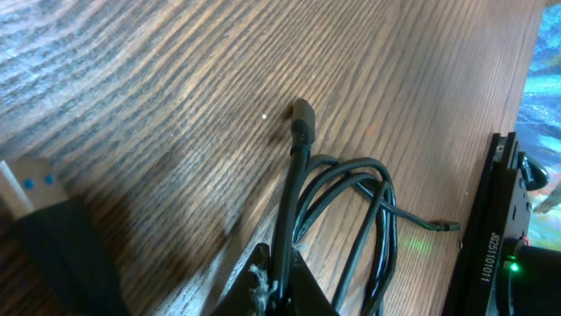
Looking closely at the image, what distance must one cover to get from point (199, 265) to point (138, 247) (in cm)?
2.2

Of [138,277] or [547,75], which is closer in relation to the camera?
[138,277]

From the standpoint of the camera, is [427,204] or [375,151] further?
[427,204]

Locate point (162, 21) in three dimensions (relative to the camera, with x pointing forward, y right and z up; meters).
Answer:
(0.093, -0.039, 0.045)

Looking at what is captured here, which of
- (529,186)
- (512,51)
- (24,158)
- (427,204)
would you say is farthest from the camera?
(512,51)

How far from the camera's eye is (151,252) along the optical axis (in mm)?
91

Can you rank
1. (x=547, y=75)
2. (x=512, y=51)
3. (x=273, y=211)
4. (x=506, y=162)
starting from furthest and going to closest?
(x=547, y=75) > (x=512, y=51) > (x=506, y=162) > (x=273, y=211)

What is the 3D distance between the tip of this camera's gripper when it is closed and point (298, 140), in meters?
0.04

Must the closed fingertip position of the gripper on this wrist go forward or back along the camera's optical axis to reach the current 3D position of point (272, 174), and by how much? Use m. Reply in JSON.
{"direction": "forward", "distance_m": 0.025}

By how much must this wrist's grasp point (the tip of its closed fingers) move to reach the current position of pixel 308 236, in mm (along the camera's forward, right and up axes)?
(39, 14, -3)

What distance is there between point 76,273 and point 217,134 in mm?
58

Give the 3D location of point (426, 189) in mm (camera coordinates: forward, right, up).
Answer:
(211, 108, -23)

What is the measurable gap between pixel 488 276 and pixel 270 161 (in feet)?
0.71

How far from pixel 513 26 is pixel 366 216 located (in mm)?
385

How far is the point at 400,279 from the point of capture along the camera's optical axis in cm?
18.7

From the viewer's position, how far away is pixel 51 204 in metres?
0.07

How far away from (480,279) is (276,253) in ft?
0.74

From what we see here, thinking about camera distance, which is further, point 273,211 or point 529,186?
point 529,186

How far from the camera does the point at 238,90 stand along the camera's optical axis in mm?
111

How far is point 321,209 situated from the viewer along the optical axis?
0.13m

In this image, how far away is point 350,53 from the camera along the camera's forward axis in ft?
0.50

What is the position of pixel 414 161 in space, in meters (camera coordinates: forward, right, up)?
(0.199, 0.093, -0.002)

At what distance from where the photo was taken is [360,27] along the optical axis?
0.16 metres

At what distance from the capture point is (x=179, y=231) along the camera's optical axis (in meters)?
0.10

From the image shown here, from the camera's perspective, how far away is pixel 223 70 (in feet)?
0.35

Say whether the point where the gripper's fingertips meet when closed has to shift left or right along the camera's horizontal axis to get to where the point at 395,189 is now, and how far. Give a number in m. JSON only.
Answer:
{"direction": "right", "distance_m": 0.075}
